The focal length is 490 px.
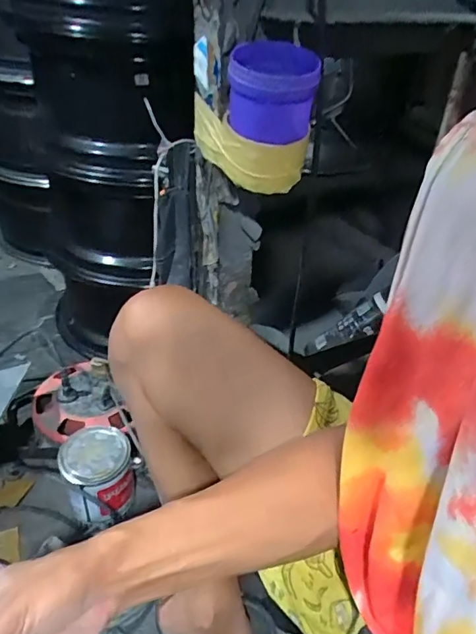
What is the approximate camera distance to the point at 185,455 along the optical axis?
0.51 m

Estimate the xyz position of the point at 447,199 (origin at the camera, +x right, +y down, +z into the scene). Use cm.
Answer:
(11.2, -6.3, 25.9)

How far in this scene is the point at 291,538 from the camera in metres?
0.38

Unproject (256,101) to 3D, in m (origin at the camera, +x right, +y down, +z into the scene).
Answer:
(0.015, -0.179, 0.405)

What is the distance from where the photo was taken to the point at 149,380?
1.542ft

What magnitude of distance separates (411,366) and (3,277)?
4.104ft

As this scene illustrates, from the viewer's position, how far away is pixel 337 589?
432 millimetres

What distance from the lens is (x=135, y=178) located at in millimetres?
818

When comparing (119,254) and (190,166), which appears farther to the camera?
(119,254)

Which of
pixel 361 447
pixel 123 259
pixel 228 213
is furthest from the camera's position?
pixel 123 259

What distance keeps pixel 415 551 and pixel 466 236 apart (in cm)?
22.3

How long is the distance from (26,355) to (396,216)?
117.8 cm

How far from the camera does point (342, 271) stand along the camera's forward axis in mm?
1315

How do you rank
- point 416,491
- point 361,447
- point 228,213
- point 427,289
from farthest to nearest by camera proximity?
point 228,213 → point 361,447 → point 416,491 → point 427,289

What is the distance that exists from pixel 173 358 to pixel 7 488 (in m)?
0.53

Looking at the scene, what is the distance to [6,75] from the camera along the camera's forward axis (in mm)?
1059

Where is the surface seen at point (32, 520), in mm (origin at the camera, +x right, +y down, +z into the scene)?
(-330, 328, 782)

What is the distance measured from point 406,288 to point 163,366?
0.26 m

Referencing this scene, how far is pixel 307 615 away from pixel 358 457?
8.05 inches

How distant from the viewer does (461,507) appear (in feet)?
0.83

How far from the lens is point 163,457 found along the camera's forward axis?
1.650 feet

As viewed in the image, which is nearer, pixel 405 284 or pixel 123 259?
pixel 405 284

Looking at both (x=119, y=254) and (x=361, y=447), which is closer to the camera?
(x=361, y=447)
